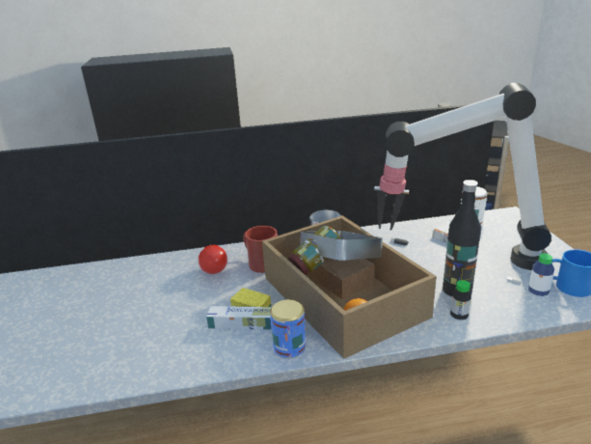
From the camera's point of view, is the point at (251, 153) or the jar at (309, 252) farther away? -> The point at (251, 153).
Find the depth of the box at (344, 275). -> Approx. 126 cm.
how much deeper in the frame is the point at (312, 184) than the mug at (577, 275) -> Approx. 56 cm.
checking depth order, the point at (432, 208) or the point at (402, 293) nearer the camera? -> The point at (402, 293).
